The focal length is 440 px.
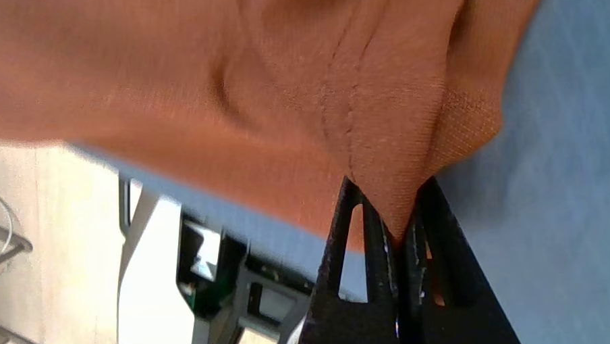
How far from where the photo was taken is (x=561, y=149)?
0.374ft

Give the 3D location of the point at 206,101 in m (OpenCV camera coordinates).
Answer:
(-0.032, -0.023, 0.148)

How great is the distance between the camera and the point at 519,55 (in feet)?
0.335

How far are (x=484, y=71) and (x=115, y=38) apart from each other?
0.123 metres

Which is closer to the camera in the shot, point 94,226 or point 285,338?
point 285,338

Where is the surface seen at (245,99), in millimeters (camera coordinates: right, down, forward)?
(-19, -24, 144)

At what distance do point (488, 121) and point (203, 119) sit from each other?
0.094 meters

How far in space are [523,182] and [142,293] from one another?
2.445 ft

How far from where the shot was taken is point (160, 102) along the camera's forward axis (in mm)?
157

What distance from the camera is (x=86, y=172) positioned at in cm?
106.0

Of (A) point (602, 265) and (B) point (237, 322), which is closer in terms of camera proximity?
(A) point (602, 265)

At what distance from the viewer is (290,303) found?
636mm

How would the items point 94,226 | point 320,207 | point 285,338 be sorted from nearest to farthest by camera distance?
point 320,207, point 285,338, point 94,226

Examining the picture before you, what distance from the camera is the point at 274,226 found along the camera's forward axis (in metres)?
0.170

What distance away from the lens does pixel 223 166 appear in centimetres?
17.1

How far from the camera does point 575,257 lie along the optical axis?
130mm

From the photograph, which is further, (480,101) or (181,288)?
(181,288)

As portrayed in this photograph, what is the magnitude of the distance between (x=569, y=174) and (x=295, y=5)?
9.0 cm

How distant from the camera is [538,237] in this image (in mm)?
132

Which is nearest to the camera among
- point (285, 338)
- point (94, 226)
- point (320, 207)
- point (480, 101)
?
point (480, 101)

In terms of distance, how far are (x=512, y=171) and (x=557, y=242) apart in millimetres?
30

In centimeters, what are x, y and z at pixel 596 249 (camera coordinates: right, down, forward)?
(9.1, 2.4, 12.5)

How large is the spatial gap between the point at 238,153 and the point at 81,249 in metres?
1.181
